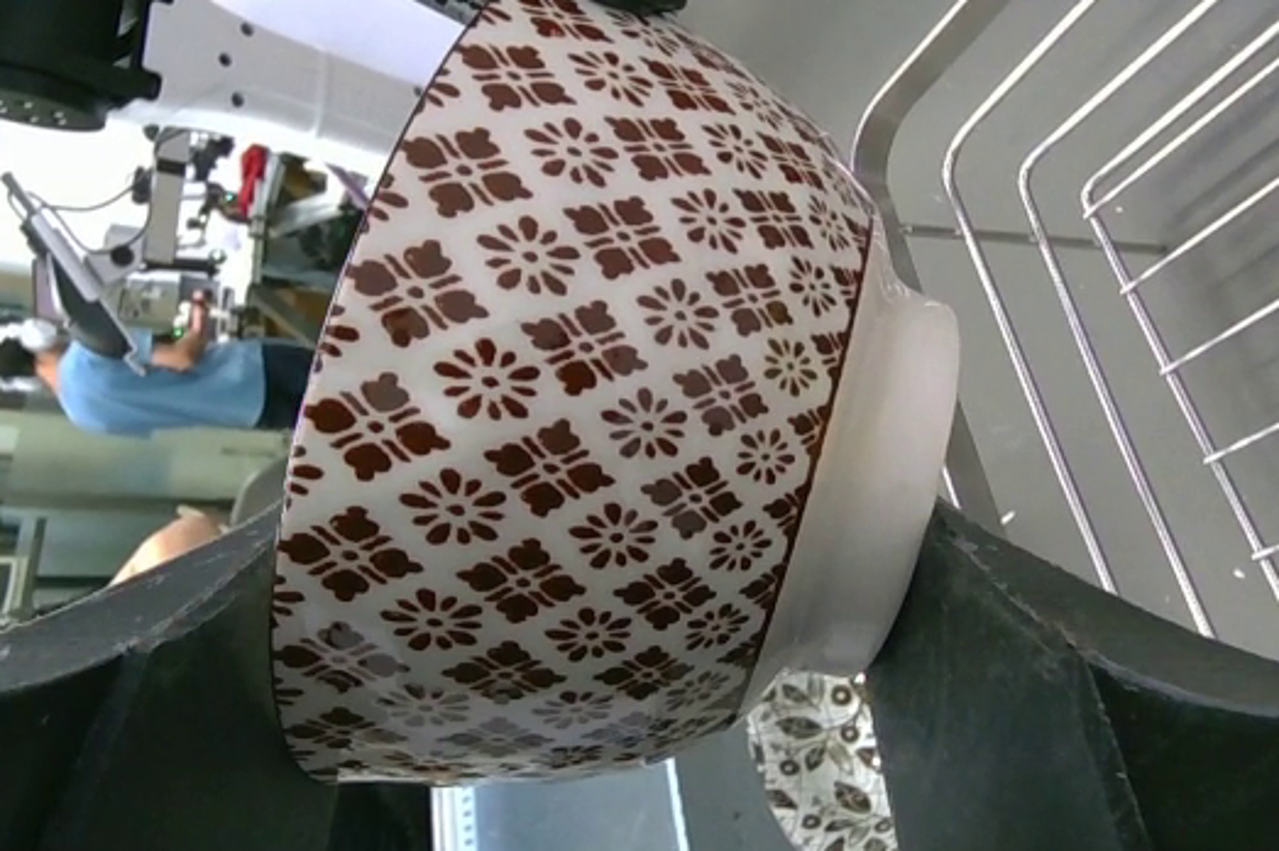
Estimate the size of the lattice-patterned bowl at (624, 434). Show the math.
Physical size: about 8.7 cm
Edge pixels: (518, 777), (735, 63)
Size in the image = sqrt((735 - 518)^2 + (777 - 63)^2) = 746 px
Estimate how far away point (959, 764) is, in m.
0.097
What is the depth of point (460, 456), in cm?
8.6
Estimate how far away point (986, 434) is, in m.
0.383
